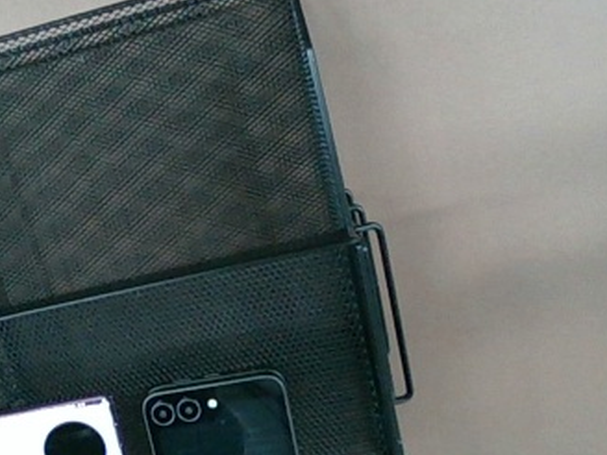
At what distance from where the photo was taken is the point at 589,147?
1.550ft

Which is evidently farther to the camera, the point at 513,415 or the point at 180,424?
the point at 513,415

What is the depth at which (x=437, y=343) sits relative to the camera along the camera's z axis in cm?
49.1

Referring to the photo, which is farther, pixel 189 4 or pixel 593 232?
pixel 593 232

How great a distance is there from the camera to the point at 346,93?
0.459m

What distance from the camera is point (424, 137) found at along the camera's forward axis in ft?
1.528

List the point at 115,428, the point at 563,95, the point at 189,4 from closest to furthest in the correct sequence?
the point at 115,428 → the point at 189,4 → the point at 563,95

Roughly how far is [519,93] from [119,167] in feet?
0.823

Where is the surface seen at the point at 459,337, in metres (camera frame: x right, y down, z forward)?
(0.102, 0.074, 0.490)

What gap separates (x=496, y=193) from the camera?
0.474 metres

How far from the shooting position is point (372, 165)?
0.467 meters

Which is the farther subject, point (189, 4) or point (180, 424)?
point (189, 4)

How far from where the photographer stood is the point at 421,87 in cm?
46.0

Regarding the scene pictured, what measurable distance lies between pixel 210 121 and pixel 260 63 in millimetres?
46

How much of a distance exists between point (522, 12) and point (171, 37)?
0.210 meters

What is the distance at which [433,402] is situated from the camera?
1.634 ft

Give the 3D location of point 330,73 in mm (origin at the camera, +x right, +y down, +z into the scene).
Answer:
(15, -94, 456)

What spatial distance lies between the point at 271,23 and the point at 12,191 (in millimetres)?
198

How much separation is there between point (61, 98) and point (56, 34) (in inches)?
1.58

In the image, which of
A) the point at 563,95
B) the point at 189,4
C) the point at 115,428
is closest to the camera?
the point at 115,428

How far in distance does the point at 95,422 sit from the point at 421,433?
24.9 cm

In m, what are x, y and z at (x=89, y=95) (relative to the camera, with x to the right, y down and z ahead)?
(-0.136, -0.084, 0.447)

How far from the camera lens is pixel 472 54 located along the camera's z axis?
0.458 metres
